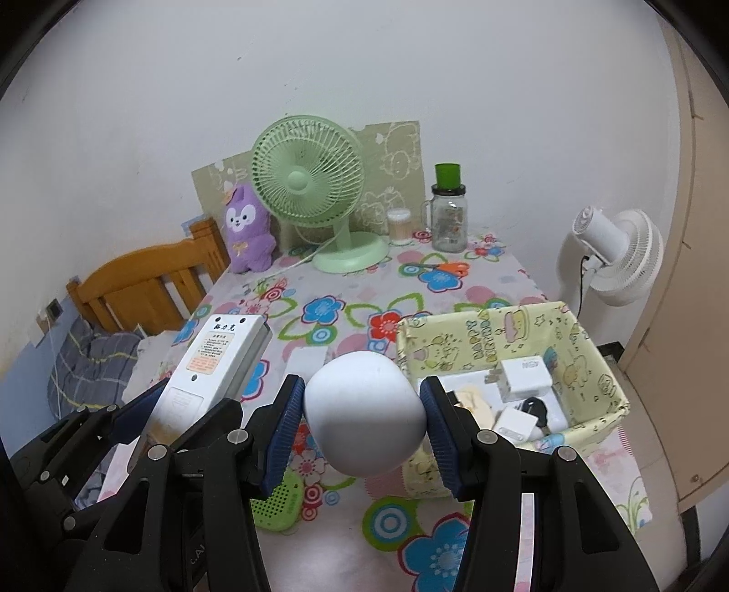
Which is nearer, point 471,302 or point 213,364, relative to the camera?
point 213,364

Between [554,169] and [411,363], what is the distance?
2.299 feet

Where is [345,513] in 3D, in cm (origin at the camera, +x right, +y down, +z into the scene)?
(-1.7, 19.3, 21.8)

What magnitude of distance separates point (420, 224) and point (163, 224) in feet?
2.479

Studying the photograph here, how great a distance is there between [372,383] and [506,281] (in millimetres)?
449

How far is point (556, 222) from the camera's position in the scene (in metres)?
0.651

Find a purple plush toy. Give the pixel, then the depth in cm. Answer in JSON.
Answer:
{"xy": [248, 227], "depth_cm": 59.5}

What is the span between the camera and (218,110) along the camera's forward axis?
49.0 centimetres

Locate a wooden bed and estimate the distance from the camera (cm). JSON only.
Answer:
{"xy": [141, 283], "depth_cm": 74.8}

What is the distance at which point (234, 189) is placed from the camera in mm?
602

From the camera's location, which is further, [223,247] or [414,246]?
[223,247]

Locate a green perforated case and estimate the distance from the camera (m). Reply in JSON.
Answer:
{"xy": [278, 506], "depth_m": 0.223}

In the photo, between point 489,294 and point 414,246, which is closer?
point 489,294

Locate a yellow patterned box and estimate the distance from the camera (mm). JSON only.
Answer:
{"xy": [592, 359], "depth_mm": 197}

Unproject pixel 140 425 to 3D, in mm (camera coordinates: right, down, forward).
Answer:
(-122, 62, 108)

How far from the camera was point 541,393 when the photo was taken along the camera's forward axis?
0.858 ft

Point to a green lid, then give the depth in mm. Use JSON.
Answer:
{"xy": [448, 177], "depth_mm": 483}

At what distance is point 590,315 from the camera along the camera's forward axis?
35.37 inches

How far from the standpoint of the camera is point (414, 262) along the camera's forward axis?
55.9 centimetres

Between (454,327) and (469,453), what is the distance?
215mm

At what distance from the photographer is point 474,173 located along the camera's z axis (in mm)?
597

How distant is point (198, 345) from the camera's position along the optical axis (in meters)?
0.147

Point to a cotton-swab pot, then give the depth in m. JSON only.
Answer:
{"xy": [398, 227], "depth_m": 0.612}
